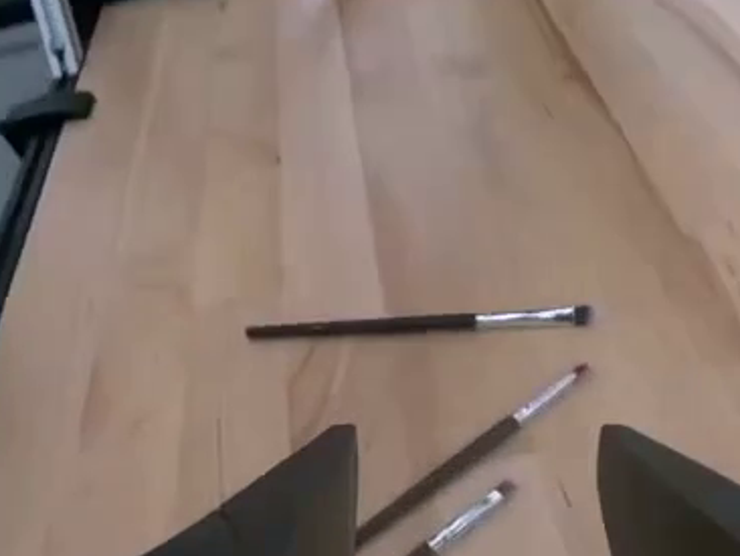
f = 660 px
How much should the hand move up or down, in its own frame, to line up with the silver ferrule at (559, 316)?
Down 0.03 m.
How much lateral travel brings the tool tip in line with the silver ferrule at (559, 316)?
Right 0.05 m.
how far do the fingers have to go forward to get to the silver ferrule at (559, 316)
0.17 m.
